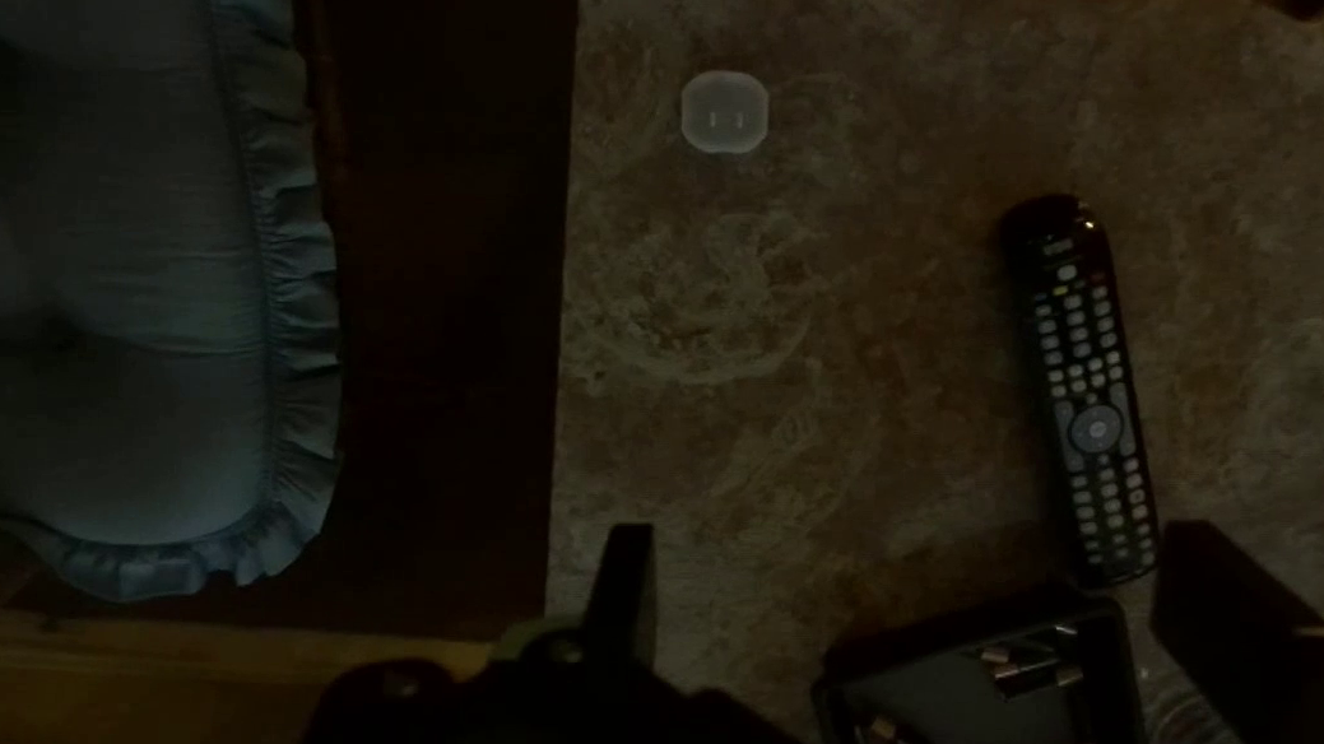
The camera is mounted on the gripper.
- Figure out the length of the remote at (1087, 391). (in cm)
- Best guess, 20.1 centimeters.
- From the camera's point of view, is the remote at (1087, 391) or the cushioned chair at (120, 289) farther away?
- It's the cushioned chair.
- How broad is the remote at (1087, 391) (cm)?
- Something like 4.3 centimeters.
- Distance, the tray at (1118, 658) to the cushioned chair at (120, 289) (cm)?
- That's roughly 62.2 centimeters.
